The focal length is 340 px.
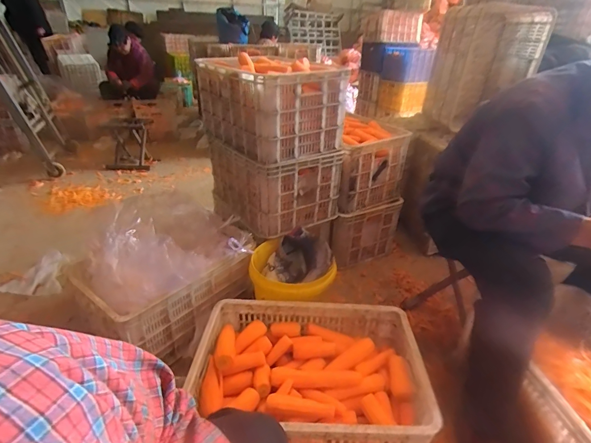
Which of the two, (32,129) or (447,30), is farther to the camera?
(32,129)

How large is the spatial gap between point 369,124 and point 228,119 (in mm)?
583

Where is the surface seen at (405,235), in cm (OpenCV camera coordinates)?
(51.5, 6.3, 159.9)

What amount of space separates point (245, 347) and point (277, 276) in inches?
10.94

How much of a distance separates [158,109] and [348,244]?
5.466 feet

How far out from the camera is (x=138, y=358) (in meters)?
0.328

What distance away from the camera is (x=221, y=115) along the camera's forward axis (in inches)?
45.53

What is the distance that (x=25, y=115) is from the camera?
2.212 metres

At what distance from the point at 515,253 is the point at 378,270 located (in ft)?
2.202

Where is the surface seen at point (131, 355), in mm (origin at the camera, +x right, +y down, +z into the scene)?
(-154, 126, 323)

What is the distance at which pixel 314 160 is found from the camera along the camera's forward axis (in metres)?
1.105

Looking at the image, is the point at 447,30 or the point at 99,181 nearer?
the point at 447,30

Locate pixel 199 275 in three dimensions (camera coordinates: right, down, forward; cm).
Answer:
(-27.3, 15.4, 97.6)

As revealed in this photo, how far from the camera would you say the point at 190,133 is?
2.711 metres

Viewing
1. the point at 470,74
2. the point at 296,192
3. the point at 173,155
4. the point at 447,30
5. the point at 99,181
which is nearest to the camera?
the point at 296,192

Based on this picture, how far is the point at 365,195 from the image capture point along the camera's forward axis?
4.251 ft

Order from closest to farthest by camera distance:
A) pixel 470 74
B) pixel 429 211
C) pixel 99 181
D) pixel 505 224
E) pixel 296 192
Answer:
pixel 505 224, pixel 429 211, pixel 296 192, pixel 470 74, pixel 99 181

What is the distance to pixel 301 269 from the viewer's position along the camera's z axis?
1091mm

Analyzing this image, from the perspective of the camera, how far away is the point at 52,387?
0.550 feet

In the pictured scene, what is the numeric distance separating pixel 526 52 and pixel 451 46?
32.4cm

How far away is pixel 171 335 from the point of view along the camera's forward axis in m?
1.009

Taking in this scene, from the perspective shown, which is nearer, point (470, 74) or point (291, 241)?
point (291, 241)

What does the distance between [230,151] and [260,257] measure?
374mm
